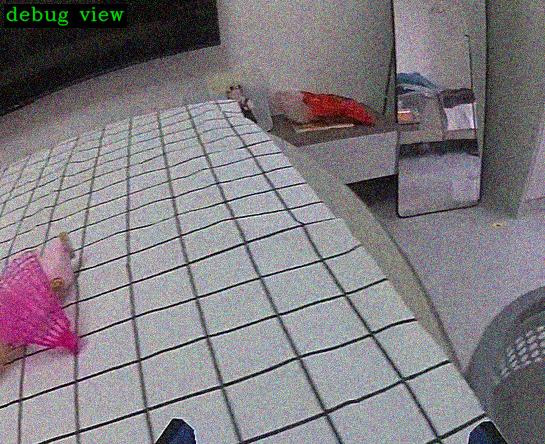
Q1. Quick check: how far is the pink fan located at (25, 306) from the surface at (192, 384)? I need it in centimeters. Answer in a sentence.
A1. The pink fan located at (25, 306) and the surface at (192, 384) sit about 12.4 cm from each other.

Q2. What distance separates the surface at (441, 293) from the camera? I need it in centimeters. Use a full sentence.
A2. The camera's distance to the surface at (441, 293) comes out to 125.0 cm.

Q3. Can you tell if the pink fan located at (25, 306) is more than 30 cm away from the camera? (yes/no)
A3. no

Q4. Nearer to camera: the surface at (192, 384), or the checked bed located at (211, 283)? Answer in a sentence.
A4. In this photo, of the surface at (192, 384) and the checked bed located at (211, 283), the one closer to the camera is the surface at (192, 384).

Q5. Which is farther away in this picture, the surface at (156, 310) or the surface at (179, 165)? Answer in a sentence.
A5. Between the surface at (179, 165) and the surface at (156, 310), the one that lies farther from the camera is the surface at (179, 165).

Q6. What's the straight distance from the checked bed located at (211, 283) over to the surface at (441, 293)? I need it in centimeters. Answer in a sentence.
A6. The 3D distance between the checked bed located at (211, 283) and the surface at (441, 293) comes to 114.0 cm.

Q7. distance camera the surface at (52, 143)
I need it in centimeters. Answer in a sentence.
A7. The surface at (52, 143) lies at roughly 133.4 cm from the camera.

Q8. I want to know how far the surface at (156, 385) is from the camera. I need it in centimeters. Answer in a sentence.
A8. The distance from the camera to the surface at (156, 385) is 22.4 cm.

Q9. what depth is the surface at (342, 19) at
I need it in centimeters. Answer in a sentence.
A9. The range from the camera to the surface at (342, 19) is 140.0 cm.

